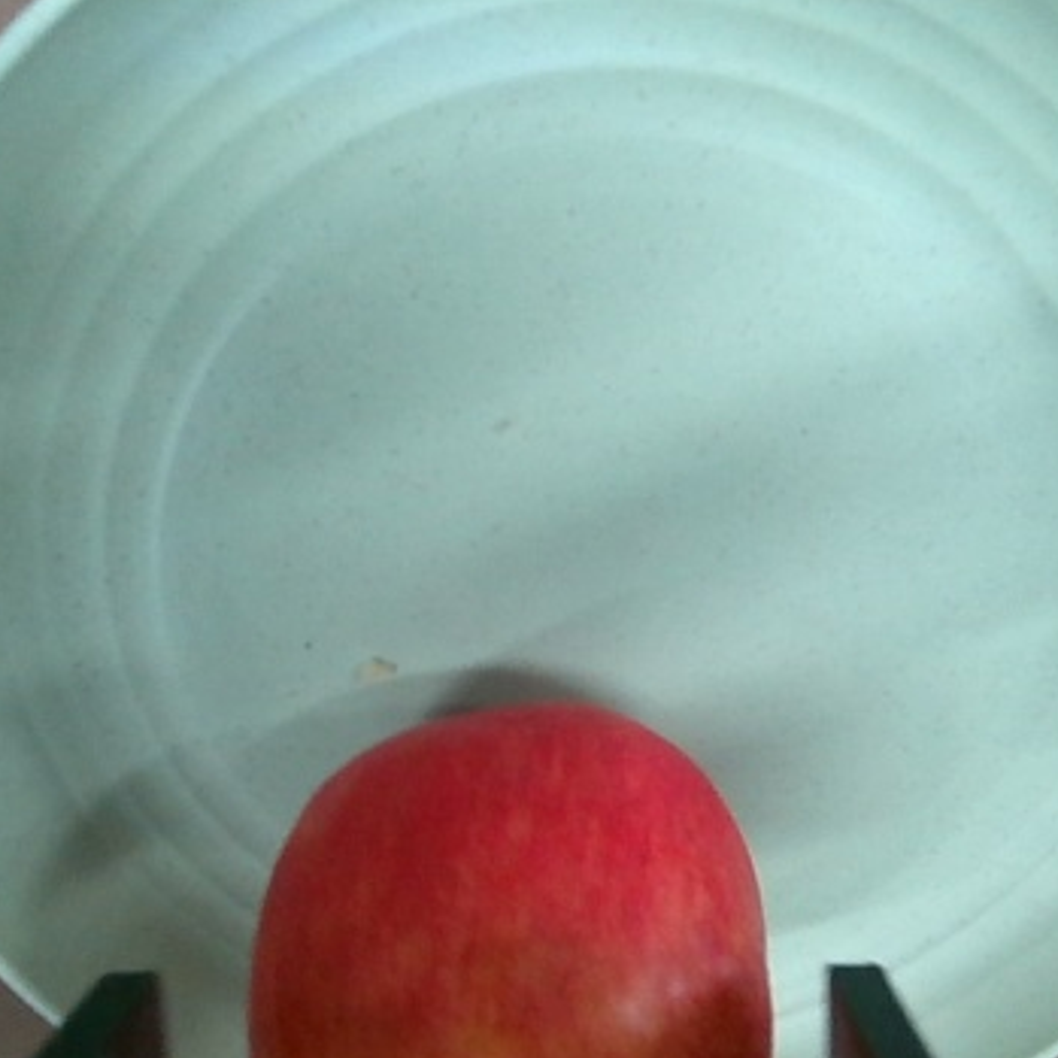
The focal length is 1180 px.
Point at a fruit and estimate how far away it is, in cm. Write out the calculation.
Location: (510, 974)
Edges: (251, 1021), (764, 976)
Apparent size = sqrt((764 - 251)^2 + (1021 - 976)^2) = 515 px
True size ≈ 6.9 cm
Depth = focal length * true size / apparent size = 1180 * 6.9 / 515 = 15.8 cm
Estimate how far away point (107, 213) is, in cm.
15.6
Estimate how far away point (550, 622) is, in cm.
19.1
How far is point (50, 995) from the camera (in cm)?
19.5
